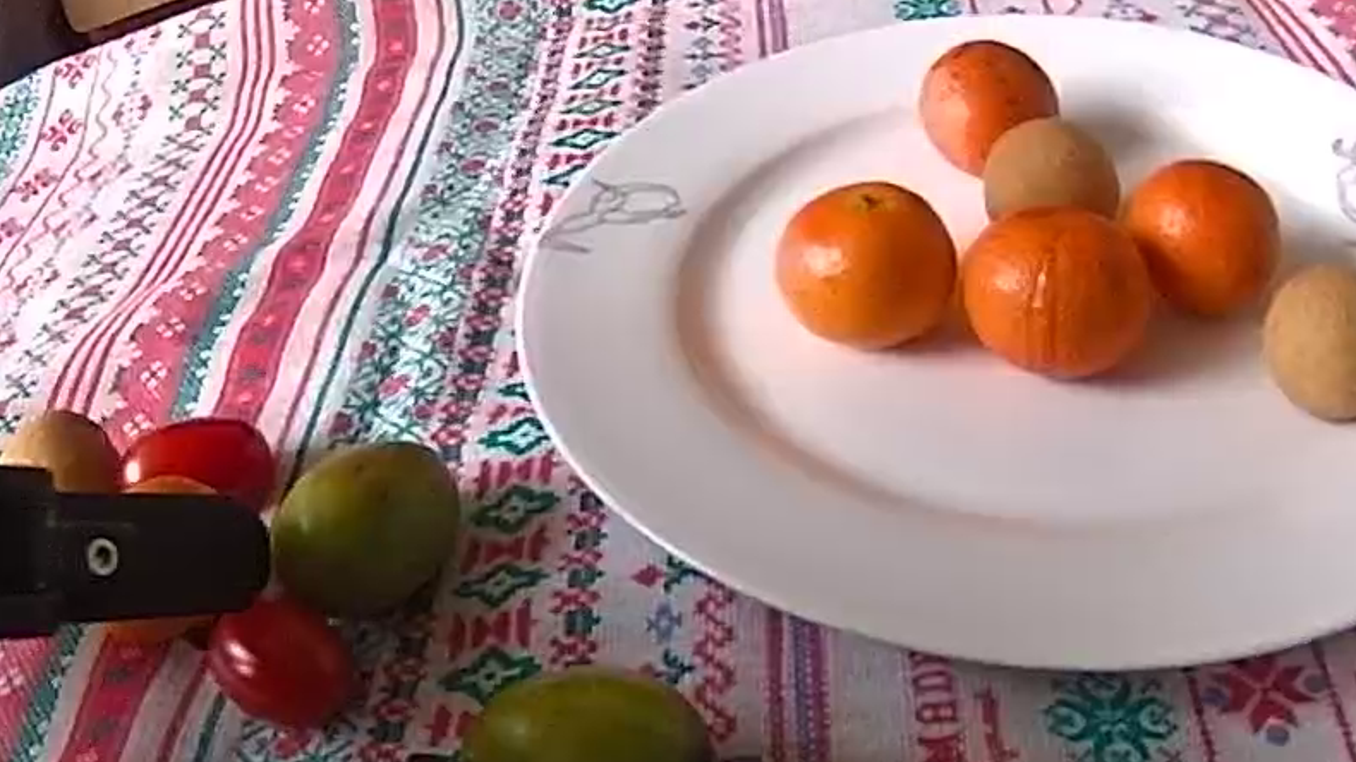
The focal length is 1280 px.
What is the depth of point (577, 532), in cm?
21.6
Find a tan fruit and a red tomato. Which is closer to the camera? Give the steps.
Tan fruit: at (1049, 165), depth ≈ 22.9 cm
Red tomato: at (277, 653), depth ≈ 19.6 cm
Depths: 19.6 < 22.9
Closer to the camera: red tomato
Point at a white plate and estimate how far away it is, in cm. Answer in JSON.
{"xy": [926, 498], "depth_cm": 20.0}
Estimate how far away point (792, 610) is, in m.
0.178
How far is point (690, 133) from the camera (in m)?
0.288
